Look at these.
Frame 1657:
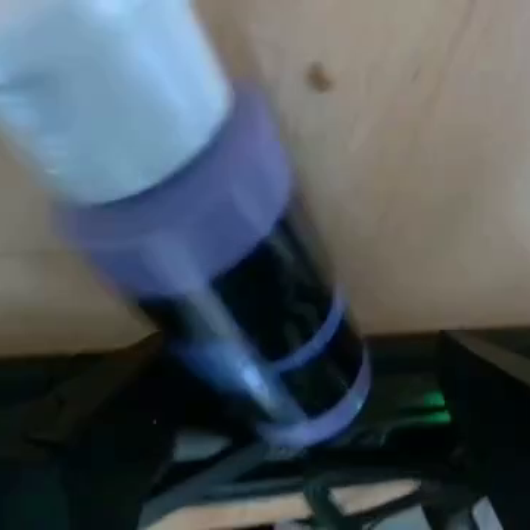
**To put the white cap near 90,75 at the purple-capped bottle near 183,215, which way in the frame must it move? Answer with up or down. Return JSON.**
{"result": "down"}

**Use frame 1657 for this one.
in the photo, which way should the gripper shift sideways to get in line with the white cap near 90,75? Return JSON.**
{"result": "left"}

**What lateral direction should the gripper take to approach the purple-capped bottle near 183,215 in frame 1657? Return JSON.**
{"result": "left"}

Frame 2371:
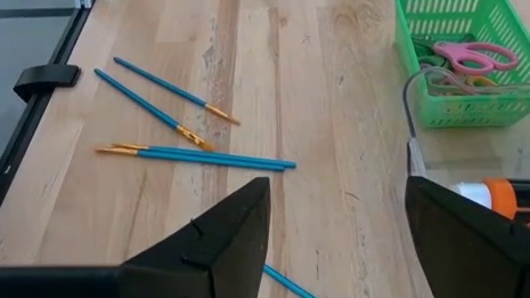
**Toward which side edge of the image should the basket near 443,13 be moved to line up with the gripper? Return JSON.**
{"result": "left"}

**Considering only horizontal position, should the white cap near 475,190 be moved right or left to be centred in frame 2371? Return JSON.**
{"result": "left"}

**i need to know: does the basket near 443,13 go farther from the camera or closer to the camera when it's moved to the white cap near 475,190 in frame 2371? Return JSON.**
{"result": "closer"}

